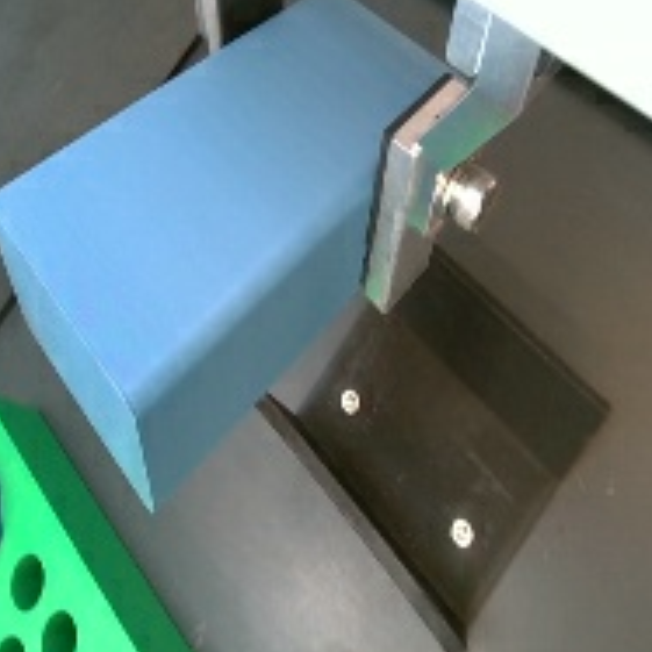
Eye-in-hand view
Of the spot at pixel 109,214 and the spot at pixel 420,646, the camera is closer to the spot at pixel 109,214.
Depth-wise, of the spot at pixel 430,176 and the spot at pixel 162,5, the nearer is the spot at pixel 430,176.
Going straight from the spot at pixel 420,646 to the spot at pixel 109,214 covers 0.239 m.
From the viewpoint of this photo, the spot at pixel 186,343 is 0.097 m away.
